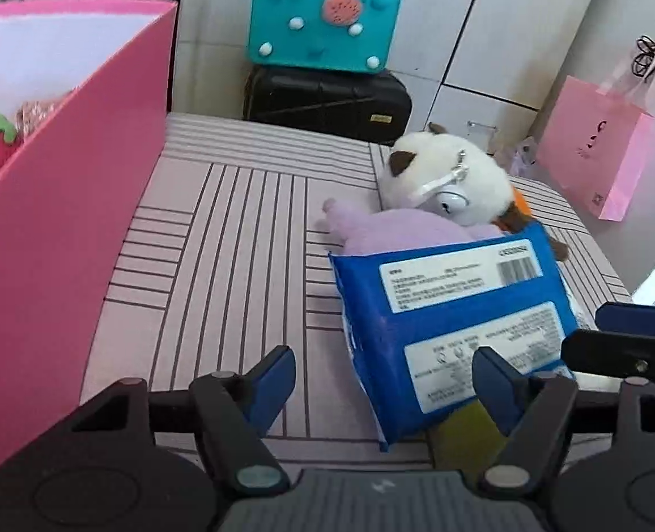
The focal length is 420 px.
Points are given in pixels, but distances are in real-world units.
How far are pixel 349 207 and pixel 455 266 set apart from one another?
0.103 meters

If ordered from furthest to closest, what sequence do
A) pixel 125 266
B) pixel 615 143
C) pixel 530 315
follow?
pixel 615 143, pixel 125 266, pixel 530 315

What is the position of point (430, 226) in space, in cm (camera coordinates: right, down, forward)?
(5.7, -2.2, 23.1)

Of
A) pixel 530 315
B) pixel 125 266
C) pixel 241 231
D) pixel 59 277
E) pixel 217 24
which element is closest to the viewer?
pixel 59 277

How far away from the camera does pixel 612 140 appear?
740mm

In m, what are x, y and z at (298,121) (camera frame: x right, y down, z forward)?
(-0.065, -0.301, 0.853)

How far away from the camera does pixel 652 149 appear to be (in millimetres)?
688

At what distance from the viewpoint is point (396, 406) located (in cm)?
16.4

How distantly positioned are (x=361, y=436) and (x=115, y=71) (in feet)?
0.636

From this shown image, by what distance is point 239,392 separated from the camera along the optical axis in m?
0.108

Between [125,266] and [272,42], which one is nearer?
[125,266]

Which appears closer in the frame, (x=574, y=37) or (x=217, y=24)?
(x=217, y=24)

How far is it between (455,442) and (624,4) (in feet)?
3.919

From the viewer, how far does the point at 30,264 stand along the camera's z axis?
4.29 inches

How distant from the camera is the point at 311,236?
0.871 feet

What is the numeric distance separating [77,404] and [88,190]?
9.0cm

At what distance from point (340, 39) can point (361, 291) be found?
2.506 ft

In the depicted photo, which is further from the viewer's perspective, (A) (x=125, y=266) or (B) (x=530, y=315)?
(A) (x=125, y=266)

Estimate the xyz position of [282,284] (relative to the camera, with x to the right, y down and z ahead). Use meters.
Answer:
(-0.025, 0.010, 0.232)

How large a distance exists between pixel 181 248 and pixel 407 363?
0.467 feet

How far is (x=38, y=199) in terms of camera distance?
0.357 feet

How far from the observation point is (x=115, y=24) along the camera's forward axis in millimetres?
230

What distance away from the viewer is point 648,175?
70.2 centimetres
